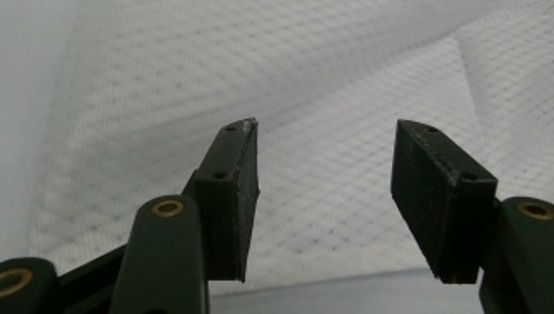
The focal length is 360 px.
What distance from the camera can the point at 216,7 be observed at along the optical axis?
0.571 feet

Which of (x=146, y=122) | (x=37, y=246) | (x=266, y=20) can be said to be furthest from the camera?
(x=266, y=20)

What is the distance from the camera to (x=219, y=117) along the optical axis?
0.507 feet

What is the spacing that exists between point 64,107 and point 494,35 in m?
0.246

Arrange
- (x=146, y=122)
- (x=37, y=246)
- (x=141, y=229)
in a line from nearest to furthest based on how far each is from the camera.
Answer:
1. (x=141, y=229)
2. (x=37, y=246)
3. (x=146, y=122)

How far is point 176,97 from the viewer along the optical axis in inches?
6.02

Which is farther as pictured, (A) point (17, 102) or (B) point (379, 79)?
(B) point (379, 79)

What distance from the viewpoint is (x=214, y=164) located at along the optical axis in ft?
0.274

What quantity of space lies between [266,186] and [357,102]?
0.066 m

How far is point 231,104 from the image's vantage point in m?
0.158

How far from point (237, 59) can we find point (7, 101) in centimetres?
9.0

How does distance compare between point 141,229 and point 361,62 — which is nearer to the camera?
point 141,229

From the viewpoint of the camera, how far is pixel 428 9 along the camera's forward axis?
21.6 cm

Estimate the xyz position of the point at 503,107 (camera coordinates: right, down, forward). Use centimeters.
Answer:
(13.2, -2.9, 20.4)

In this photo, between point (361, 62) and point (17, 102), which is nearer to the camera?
point (17, 102)

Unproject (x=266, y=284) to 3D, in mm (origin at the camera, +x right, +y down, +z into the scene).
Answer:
(-4, 47, 135)

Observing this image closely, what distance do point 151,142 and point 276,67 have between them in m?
0.066

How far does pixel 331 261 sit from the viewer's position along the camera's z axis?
0.144m

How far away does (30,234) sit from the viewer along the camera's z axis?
4.77 inches

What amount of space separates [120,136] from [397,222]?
121mm

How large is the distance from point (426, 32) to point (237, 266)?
191 mm

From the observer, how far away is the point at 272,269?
13.7 centimetres

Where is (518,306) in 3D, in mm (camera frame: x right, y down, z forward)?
(43, 27, 63)
